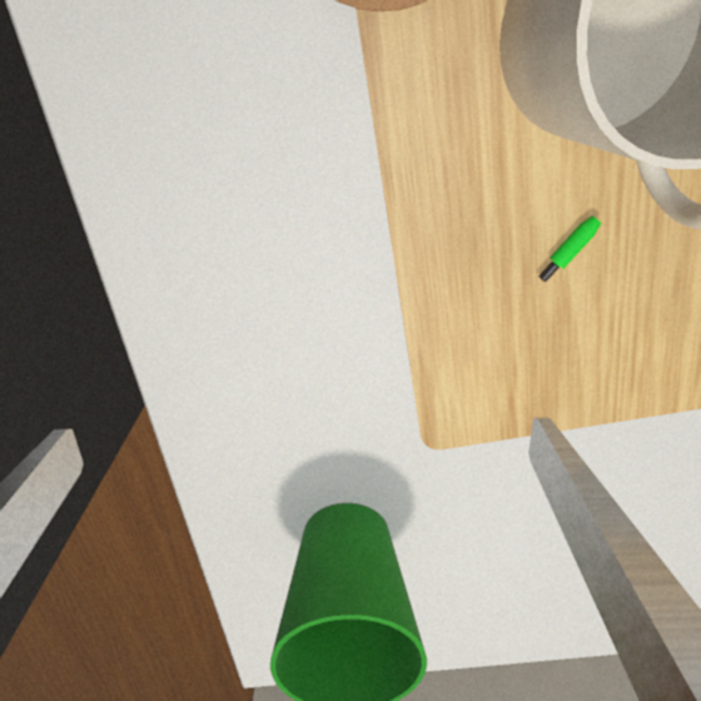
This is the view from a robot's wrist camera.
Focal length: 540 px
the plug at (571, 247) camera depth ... 27.5 cm
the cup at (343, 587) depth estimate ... 29.2 cm
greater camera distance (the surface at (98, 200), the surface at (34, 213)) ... The surface at (34, 213)
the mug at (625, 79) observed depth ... 24.4 cm
